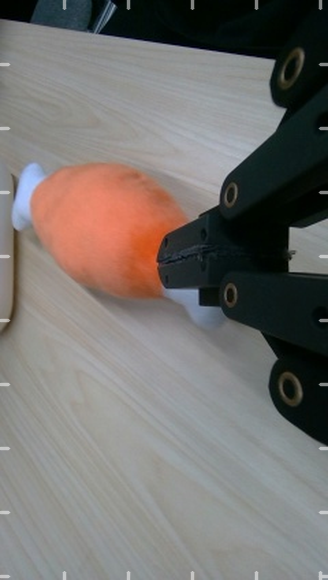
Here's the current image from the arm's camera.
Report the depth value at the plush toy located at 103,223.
0.157 m from the camera.

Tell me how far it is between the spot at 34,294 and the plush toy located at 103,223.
About 0.123 m.

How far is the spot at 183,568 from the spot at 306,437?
approx 0.103 m

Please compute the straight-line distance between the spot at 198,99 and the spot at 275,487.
My estimate is 0.235 m.

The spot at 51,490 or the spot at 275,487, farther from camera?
The spot at 51,490 is the farther one.

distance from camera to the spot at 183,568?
Roughly 0.164 m from the viewpoint.

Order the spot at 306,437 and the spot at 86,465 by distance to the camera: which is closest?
Should be the spot at 306,437.

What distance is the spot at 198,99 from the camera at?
It's 0.197 m away.

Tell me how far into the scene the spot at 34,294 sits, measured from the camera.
The depth is 0.246 m.

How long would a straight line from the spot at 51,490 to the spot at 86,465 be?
I'd say 0.039 m.

